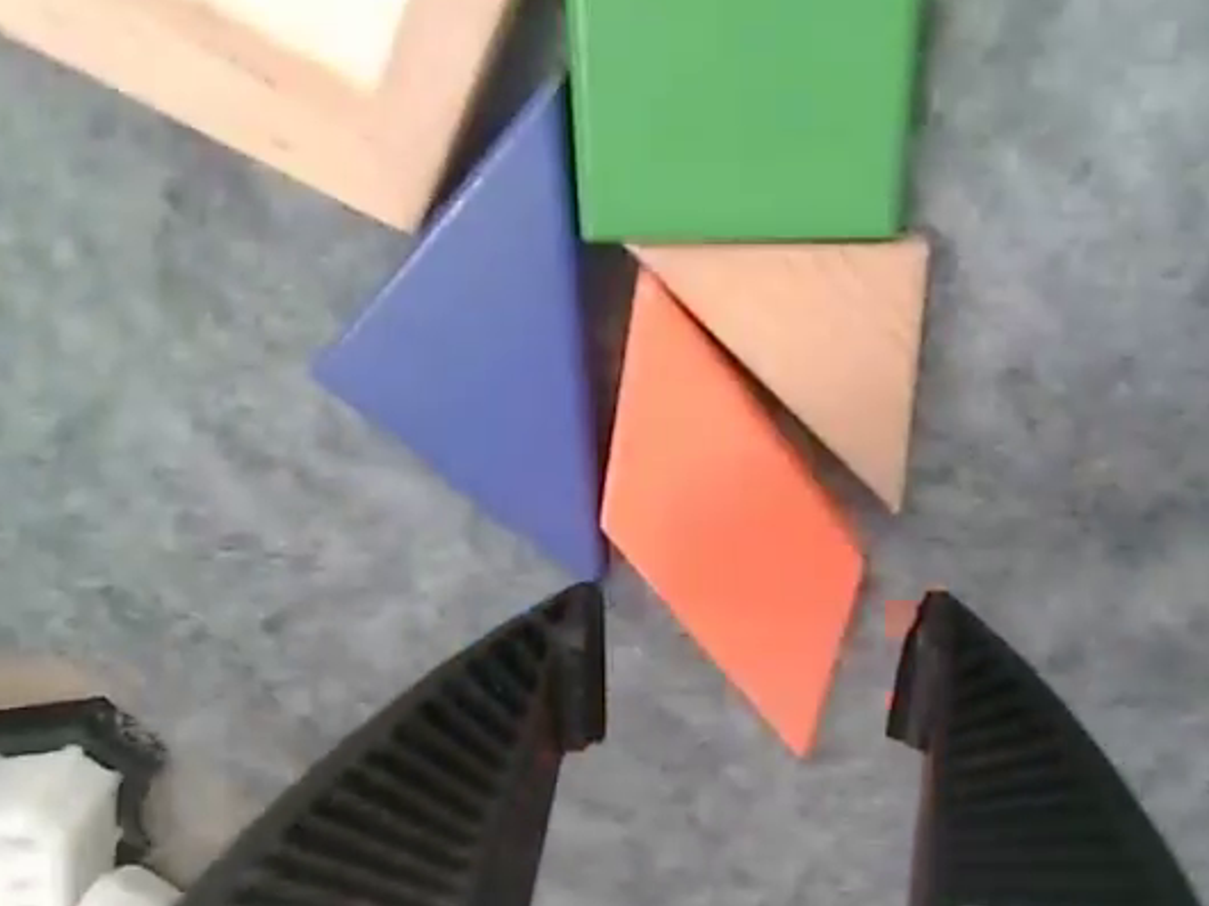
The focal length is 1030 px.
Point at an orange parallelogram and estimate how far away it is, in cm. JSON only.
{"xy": [728, 512], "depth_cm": 12.9}
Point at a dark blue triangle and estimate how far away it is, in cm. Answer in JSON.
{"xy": [487, 363], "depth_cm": 12.1}
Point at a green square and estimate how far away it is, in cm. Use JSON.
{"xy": [742, 69], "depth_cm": 10.4}
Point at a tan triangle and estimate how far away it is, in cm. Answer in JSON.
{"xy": [813, 354], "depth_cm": 12.0}
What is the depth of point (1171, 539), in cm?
13.5
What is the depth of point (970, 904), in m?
0.079
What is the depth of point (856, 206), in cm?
11.0
